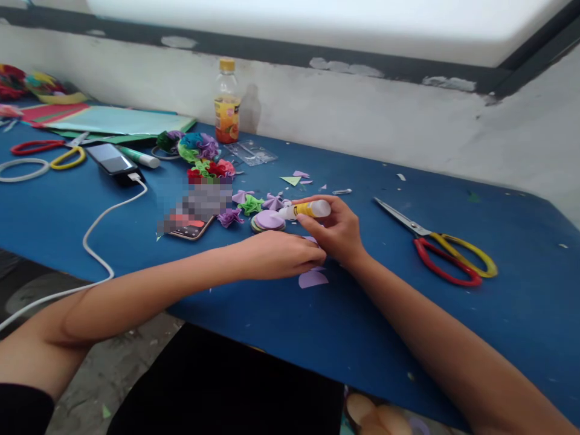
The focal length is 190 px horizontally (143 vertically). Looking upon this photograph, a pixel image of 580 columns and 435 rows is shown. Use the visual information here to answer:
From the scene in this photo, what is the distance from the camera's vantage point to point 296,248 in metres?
0.21

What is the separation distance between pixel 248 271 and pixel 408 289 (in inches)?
7.18

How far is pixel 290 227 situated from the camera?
0.34 metres

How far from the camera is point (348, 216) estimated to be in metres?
0.26

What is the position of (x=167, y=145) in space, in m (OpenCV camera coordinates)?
(-0.267, -0.211, 0.370)

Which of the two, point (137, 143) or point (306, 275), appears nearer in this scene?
point (306, 275)

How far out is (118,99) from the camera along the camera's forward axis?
529 millimetres

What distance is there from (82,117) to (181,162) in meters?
0.38

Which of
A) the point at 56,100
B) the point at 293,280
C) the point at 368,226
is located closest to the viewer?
the point at 293,280

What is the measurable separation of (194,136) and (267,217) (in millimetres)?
268

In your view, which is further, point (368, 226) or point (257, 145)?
point (257, 145)

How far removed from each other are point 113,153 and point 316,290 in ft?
1.61

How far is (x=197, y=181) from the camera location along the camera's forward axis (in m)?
0.39

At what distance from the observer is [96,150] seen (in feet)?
0.99

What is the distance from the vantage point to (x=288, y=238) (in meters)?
0.23

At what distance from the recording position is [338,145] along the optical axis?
2.001 ft

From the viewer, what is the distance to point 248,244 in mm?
218

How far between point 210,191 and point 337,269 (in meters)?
0.32

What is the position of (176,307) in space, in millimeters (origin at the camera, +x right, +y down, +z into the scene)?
(-144, 154, 220)

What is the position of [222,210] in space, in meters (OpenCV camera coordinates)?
(-0.155, -0.022, 0.418)

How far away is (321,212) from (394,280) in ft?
0.42

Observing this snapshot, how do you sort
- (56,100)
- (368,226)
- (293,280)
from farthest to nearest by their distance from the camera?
1. (56,100)
2. (368,226)
3. (293,280)
